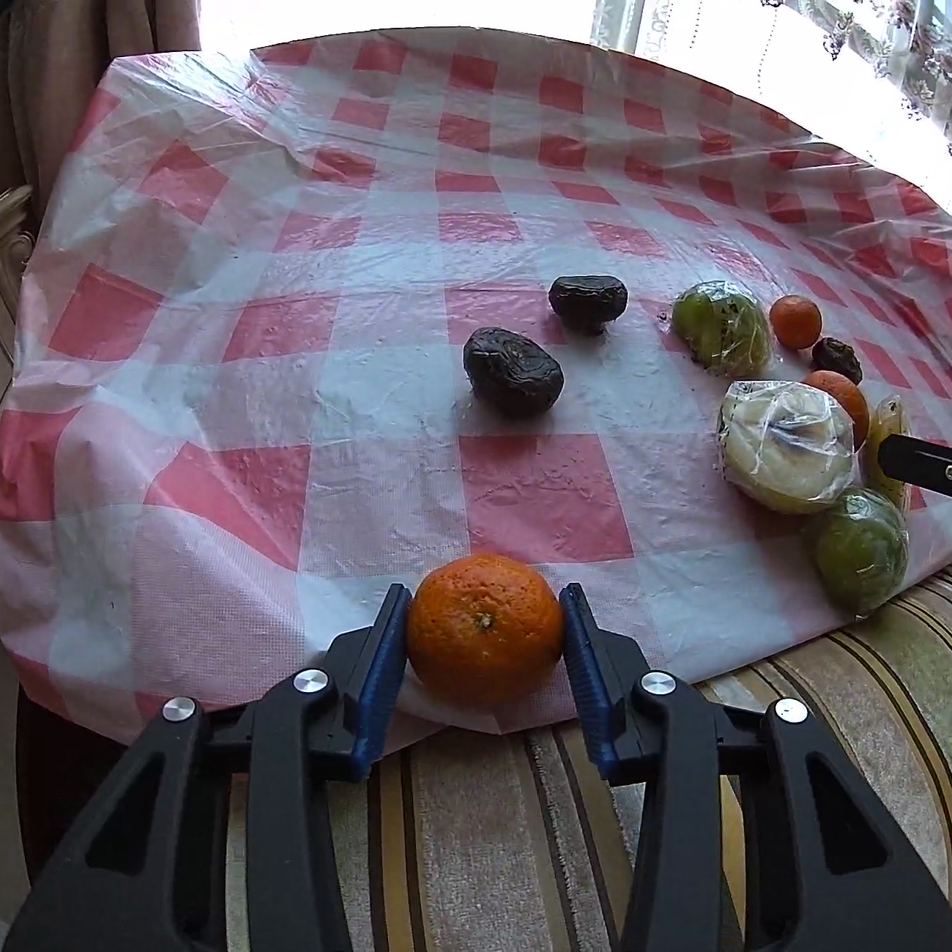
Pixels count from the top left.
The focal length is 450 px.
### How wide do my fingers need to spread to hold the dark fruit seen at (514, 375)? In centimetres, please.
4.0 centimetres

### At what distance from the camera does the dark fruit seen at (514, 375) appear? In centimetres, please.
16.0 centimetres

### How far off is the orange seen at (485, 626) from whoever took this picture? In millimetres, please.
100 millimetres

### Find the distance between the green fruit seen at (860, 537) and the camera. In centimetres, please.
13.1 centimetres

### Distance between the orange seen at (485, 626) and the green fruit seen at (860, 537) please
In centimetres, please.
14.9 centimetres

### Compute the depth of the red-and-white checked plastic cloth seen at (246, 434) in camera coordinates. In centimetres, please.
16.5 centimetres

